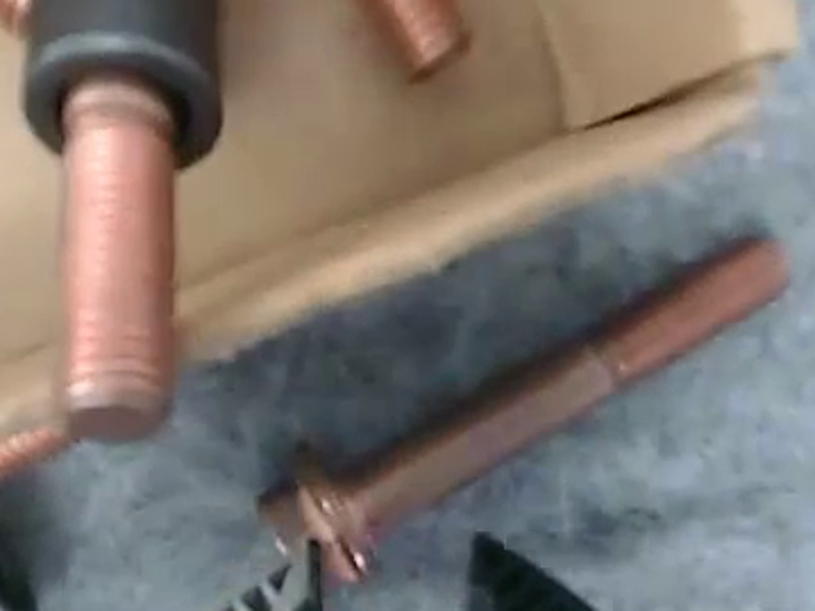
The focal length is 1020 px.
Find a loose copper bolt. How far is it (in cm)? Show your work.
Location: (523, 400)
Edges: (286, 546), (738, 239)
Apparent size = sqrt((738 - 286)**2 + (546 - 239)**2) = 546 px
Physical size ~ 7.0 cm
Distance = focal length * physical size / apparent size = 1020 * 7.0 / 546 = 13.1 cm
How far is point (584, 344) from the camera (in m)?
0.129
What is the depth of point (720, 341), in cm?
13.7
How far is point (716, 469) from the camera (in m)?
0.140
